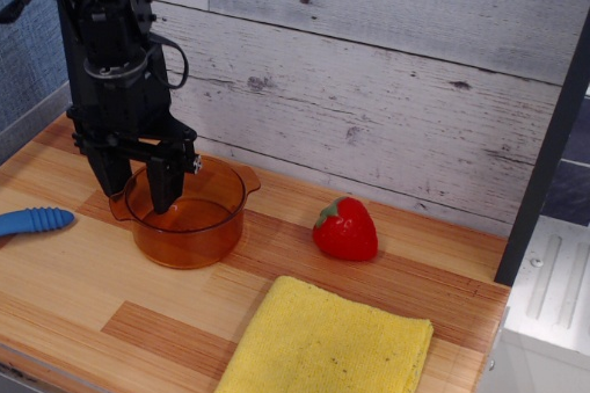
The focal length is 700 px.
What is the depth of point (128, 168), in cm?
53.1
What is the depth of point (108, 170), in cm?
50.8
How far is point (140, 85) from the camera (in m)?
0.456
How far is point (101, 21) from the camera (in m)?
0.419
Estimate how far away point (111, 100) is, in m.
0.458
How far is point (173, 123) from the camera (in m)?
0.472
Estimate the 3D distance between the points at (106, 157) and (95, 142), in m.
0.014
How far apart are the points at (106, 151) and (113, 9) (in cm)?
10.4
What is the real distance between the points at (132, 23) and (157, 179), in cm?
10.3
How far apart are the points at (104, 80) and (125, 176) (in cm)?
10.5
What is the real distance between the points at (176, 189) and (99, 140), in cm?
6.5
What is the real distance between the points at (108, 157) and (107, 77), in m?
0.079
